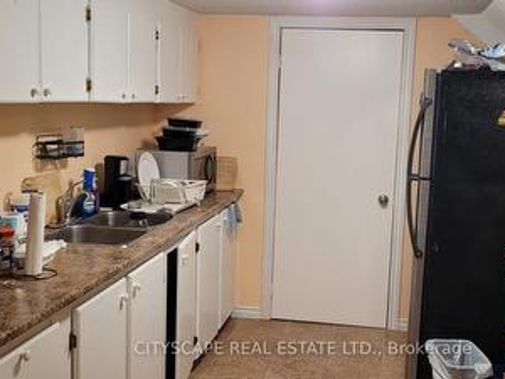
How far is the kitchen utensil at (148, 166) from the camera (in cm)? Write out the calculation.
Edge pixels: (146, 150), (149, 187)
Physical span ≈ 20.7 cm
Span in pixels = √((149 - 146)² + (187 - 150)²) = 37 px
Focal length ≈ 670 px
Distance from the camera = focal length · physical span / span in pixels = 670 · 20.7 / 37 = 374.8 cm
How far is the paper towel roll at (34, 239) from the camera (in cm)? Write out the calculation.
Edge pixels: (37, 191), (33, 276)
Physical span ≈ 26.9 cm
Span in pixels = √((37 - 33)² + (276 - 191)²) = 85 px
Distance from the camera = focal length · physical span / span in pixels = 670 · 26.9 / 85 = 212.0 cm
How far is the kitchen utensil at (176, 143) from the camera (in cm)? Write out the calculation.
Edge pixels: (156, 141), (200, 142)
Physical span ≈ 25.9 cm
Span in pixels = √((200 - 156)² + (142 - 141)²) = 44 px
Distance from the camera = focal length · physical span / span in pixels = 670 · 25.9 / 44 = 394.4 cm
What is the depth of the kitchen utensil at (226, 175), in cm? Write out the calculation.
Edge pixels: (227, 155), (225, 190)
Physical span ≈ 22.5 cm
Span in pixels = √((227 - 225)² + (190 - 155)²) = 35 px
Distance from the camera = focal length · physical span / span in pixels = 670 · 22.5 / 35 = 430.7 cm
